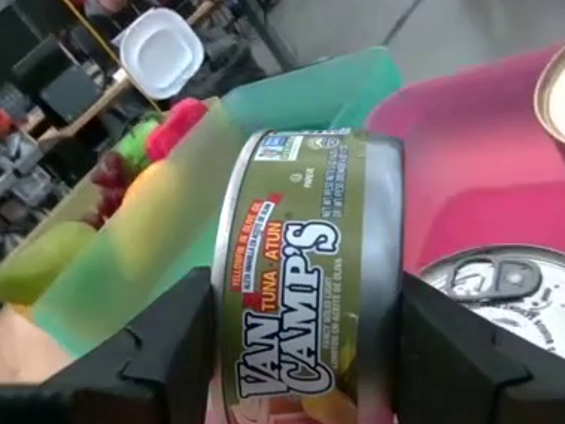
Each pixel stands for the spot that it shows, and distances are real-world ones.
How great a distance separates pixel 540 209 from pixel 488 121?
0.05m

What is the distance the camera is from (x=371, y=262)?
87mm

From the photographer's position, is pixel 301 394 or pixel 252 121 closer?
pixel 301 394

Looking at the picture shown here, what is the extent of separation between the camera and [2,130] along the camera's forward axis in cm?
191.9

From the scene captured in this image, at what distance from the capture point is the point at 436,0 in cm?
269.4

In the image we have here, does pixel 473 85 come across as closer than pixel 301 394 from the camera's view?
No

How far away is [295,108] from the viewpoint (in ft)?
1.28

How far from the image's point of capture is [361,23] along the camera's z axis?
3.01 meters

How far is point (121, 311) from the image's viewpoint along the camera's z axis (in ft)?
1.23

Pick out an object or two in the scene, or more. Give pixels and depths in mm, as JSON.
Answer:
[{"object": "green-labelled tuna can", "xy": [303, 276], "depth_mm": 87}, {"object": "label wall", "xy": [285, 366], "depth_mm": 87}, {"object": "flat pull-tab can", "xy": [532, 305], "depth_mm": 163}]

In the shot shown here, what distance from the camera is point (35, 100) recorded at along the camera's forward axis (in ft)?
6.58

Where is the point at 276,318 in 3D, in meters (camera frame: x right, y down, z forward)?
(-0.001, 0.019, 0.086)

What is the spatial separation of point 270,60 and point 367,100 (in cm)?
286.9

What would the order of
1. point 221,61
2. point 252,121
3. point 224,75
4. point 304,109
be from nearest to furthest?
point 304,109 < point 252,121 < point 224,75 < point 221,61

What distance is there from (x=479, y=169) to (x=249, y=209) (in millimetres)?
201

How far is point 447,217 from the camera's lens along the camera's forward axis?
26.6 centimetres

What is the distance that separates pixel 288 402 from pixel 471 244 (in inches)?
7.16

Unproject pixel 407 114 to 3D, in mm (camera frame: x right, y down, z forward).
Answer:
(63, -50, 250)
